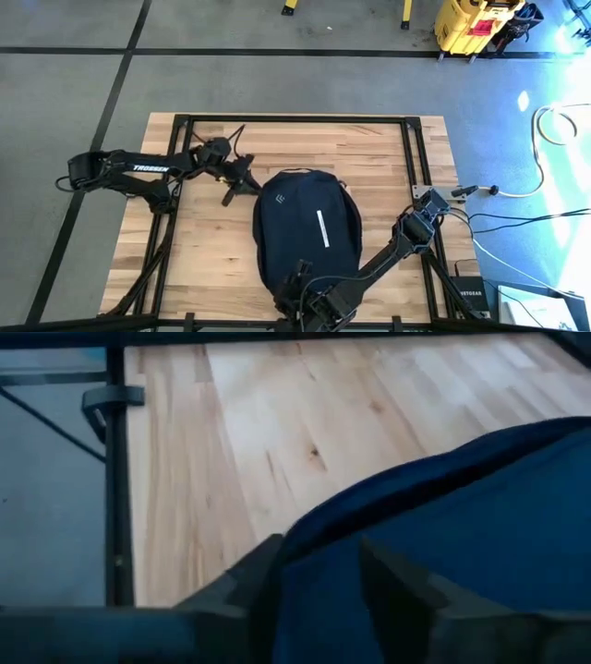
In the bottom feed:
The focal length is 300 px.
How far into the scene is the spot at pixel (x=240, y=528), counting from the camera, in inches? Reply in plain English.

From the lens, the spot at pixel (x=240, y=528) is about 10.3 inches away.

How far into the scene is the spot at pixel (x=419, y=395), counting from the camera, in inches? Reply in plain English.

From the lens, the spot at pixel (x=419, y=395) is about 15.8 inches away.

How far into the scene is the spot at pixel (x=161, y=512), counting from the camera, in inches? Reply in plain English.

From the lens, the spot at pixel (x=161, y=512) is about 10.2 inches away.

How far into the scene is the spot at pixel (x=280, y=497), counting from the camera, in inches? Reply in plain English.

From the lens, the spot at pixel (x=280, y=497) is about 11.2 inches away.

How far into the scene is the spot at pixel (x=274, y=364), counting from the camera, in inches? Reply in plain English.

From the lens, the spot at pixel (x=274, y=364) is about 15.4 inches away.

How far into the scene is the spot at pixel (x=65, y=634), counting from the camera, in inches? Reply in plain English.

From the lens, the spot at pixel (x=65, y=634) is about 1.3 inches away.

